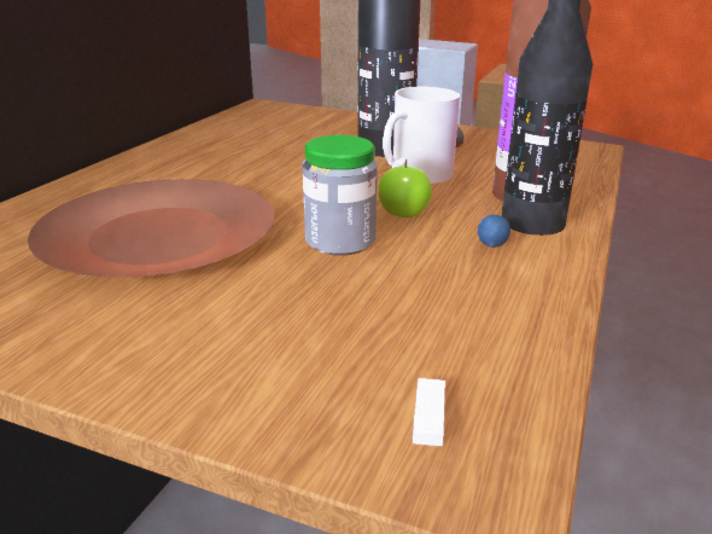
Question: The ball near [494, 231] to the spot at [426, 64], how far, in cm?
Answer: 146.4 centimetres

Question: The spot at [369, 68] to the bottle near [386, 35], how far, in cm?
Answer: 5.2 centimetres

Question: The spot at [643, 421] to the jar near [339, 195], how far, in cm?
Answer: 108.7 centimetres

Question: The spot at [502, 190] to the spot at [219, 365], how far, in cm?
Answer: 44.5 centimetres

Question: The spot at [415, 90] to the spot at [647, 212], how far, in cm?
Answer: 186.1 centimetres

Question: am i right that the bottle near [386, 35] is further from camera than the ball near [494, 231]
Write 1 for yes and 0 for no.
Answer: 1

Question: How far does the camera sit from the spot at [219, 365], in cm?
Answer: 50.2 centimetres

